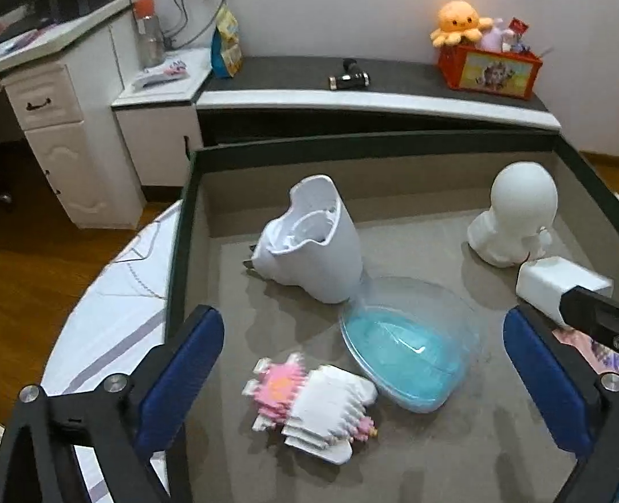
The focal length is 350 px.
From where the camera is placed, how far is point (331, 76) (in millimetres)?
942

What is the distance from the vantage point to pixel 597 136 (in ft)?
4.07

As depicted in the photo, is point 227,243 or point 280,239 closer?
point 280,239

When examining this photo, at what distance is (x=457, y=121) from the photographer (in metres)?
0.91

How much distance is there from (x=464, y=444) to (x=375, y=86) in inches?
40.76

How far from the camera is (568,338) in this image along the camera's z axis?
150 millimetres

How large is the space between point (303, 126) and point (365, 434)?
0.96 meters

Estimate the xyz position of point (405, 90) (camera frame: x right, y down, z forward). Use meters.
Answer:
(0.283, -0.486, 0.965)

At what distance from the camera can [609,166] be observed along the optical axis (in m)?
1.36

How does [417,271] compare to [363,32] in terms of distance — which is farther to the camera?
[363,32]

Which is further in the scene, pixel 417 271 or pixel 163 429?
pixel 417 271

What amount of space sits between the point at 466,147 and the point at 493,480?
8.31 inches

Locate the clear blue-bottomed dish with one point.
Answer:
(412,347)

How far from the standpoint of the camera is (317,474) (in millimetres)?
143

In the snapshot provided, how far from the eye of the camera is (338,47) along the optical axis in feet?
3.62

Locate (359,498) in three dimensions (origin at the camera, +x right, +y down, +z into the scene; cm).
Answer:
(1.8, 11.6, 13.4)

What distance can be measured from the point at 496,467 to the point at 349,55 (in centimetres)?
127.9

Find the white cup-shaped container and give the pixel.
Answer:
(315, 250)

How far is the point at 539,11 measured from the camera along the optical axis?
865mm

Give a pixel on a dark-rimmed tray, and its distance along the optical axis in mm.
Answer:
(185, 234), 175 mm
